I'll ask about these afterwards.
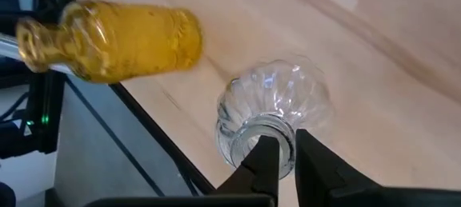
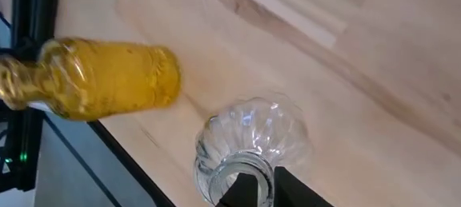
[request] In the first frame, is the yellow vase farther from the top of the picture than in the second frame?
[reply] no
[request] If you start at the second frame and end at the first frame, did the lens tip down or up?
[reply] down
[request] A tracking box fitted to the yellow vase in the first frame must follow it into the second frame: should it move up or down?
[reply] down
